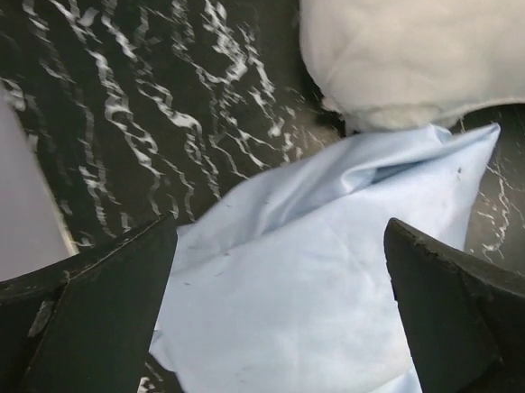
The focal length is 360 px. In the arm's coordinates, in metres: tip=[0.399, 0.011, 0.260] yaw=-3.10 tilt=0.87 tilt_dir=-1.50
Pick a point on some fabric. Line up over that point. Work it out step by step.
Fabric: pixel (416, 43)
Where the gripper would land: (287, 199)
Gap right in the image: about 0.093 m
Gap up in the image: about 0.116 m
Image right, in the arm's axes = (cos(yaw), sin(yaw)) = (cos(-3.10), sin(-3.10)) = (-0.999, -0.042)
Image up, in the arm's axes = (-sin(yaw), cos(yaw)) = (0.042, -0.999)
Move = gap right * image right + gap up * image up = 0.093 * (-0.999, -0.042) + 0.116 * (0.042, -0.999) = (-0.088, -0.120) m
Target = tip + move = (0.399, 0.011) + (-0.088, -0.120) = (0.311, -0.109) m
Length of the move = sqrt((-0.088)^2 + (-0.120)^2) = 0.149 m
Already lined up (within 0.02 m)? 0.149 >= 0.02, so no
